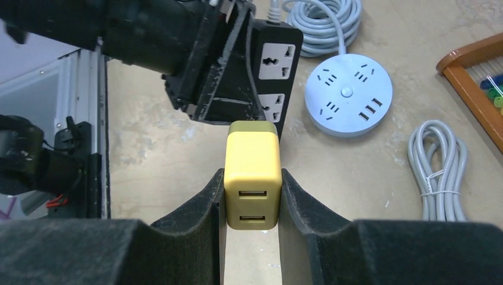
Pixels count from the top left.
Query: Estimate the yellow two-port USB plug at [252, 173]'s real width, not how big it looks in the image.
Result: Just about 2.5 centimetres.
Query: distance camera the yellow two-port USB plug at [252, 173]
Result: 11.0 centimetres from the camera.
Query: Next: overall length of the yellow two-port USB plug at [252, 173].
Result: 5.5 centimetres or so.
